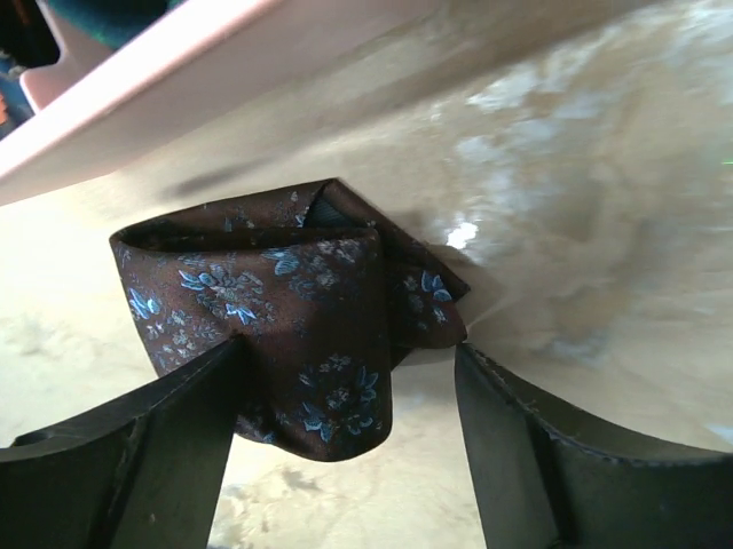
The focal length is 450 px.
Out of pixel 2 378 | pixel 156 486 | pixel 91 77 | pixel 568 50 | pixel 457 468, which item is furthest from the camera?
pixel 2 378

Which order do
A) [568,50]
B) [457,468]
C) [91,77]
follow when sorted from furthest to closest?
1. [457,468]
2. [568,50]
3. [91,77]

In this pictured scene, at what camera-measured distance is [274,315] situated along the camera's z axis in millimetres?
126

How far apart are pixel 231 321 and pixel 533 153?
9.8cm

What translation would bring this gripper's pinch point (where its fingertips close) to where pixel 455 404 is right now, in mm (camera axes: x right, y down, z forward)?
(38, 23, 18)

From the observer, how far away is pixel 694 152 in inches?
4.14

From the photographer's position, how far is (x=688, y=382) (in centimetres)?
12.7

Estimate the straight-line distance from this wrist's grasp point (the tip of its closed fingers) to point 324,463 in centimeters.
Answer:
9.4

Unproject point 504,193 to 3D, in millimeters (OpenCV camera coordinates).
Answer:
(38, -24, 128)

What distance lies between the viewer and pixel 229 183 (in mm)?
171

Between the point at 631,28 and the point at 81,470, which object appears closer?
the point at 81,470

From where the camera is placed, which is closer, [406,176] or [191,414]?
[191,414]

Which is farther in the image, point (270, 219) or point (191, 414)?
point (270, 219)

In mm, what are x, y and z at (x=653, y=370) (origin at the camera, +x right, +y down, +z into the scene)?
(82, 27, 129)

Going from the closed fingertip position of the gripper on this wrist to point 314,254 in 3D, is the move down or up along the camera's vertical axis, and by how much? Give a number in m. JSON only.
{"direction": "up", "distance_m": 0.031}

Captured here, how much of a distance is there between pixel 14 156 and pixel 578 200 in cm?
12.6

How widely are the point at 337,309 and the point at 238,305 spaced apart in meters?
0.029

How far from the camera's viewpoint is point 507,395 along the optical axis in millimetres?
97

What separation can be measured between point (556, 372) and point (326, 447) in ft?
0.251

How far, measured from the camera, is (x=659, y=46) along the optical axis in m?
0.100

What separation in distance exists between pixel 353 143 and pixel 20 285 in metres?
0.257

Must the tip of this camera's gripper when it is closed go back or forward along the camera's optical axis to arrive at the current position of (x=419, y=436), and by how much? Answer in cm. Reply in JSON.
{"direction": "forward", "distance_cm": 3.2}

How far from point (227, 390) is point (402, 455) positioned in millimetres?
93

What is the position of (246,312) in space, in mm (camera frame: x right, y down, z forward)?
(-37, 10, 129)

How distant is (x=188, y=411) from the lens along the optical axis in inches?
3.96

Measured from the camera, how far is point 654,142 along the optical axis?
10.8 cm

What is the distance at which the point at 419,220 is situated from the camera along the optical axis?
0.143m
